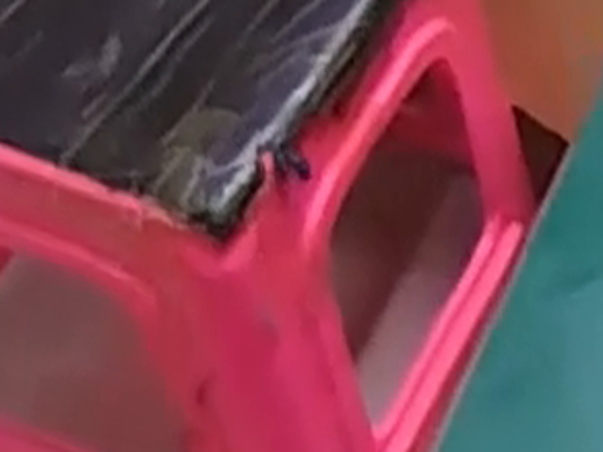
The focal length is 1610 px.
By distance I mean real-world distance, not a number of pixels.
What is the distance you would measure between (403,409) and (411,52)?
292 mm

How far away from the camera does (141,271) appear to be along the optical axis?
864mm

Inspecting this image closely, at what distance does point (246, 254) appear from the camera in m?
0.846

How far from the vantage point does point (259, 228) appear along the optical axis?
0.847m

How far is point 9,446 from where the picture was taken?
1.105 metres

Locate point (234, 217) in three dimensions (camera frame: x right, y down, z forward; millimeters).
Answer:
(-34, -4, 838)

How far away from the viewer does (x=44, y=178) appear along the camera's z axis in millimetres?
860

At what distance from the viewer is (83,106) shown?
0.868m

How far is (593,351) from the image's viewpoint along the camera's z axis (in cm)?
42.5

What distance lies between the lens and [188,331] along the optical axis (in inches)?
34.42

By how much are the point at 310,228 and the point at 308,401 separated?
0.452 feet

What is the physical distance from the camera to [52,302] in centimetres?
131.0

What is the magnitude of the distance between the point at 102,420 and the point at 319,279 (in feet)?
1.529

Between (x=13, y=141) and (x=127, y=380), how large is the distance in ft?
1.493

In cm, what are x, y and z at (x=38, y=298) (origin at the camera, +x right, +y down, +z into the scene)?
(-20.8, 5.7, 131.8)

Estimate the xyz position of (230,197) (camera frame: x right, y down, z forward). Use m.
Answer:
(-0.036, -0.015, 0.830)
